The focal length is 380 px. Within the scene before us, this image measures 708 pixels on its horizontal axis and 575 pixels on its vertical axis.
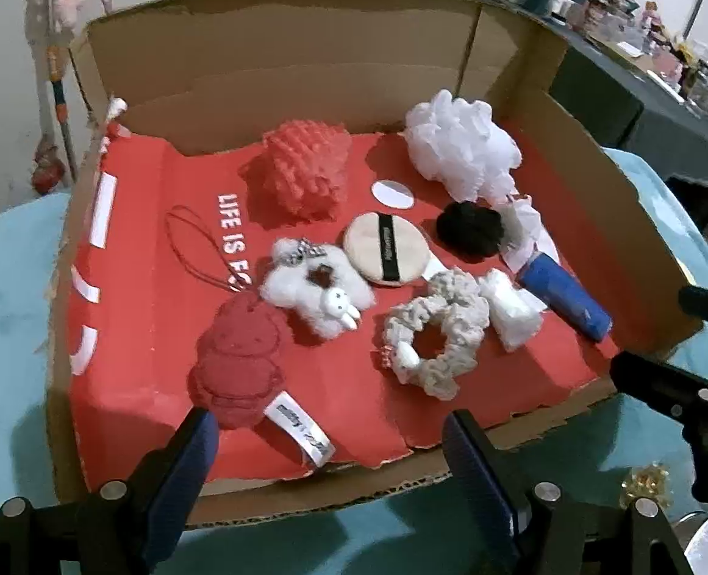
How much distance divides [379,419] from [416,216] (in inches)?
5.82

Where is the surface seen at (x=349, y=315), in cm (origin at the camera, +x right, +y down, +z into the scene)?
(-0.2, 1.4, 18.6)

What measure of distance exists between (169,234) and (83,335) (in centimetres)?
9.2

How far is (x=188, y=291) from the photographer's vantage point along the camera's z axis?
20.6 centimetres

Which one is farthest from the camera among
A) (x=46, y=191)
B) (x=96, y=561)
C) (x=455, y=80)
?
(x=46, y=191)

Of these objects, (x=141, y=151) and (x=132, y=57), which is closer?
(x=132, y=57)

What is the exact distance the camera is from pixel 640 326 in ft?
0.730

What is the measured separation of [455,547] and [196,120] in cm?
32.6

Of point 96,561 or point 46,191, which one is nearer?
point 96,561

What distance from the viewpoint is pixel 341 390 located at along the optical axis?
7.37 inches

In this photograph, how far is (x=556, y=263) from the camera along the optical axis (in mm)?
241

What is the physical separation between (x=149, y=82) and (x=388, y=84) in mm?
182

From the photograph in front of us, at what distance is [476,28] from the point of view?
24.0 centimetres

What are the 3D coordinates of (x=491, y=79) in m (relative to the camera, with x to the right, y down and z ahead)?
(0.125, -0.188, 0.285)

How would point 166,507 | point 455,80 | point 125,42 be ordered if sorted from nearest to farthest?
1. point 166,507
2. point 125,42
3. point 455,80

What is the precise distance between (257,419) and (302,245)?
0.097m

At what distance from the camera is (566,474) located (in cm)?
17.9

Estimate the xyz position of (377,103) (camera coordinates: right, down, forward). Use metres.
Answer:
(0.022, -0.154, 0.287)

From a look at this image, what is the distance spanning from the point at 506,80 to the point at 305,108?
0.186m

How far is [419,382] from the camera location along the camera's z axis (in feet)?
0.569

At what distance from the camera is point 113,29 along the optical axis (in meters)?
0.162

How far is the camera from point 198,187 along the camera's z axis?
0.255 m

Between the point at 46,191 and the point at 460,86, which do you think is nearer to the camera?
the point at 460,86
